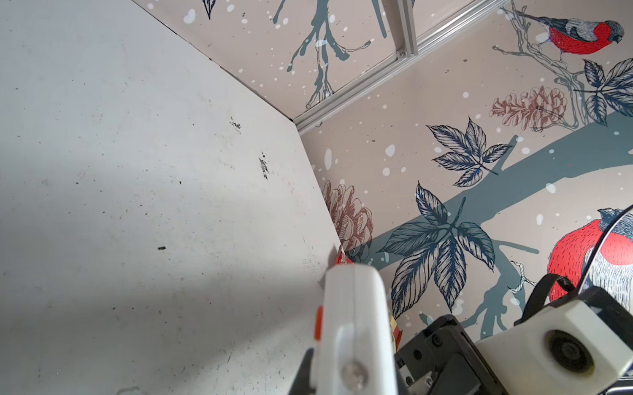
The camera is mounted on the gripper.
is the camera less than 40 cm away from the spot at pixel 150,268
(Y/N)
Answer:
Y
If I'm looking through this camera, how far away is the spot at pixel 508,313?
Answer:
65 cm
Pick the nearer of the spot at pixel 12,290 and the spot at pixel 473,151.
Answer:
the spot at pixel 12,290
More than 130 cm between the camera and the spot at pixel 574,180? (Y/N)
Answer:
N
Please determine how far apart the spot at pixel 473,151 and the spot at pixel 150,268 are.
Answer:
75 cm
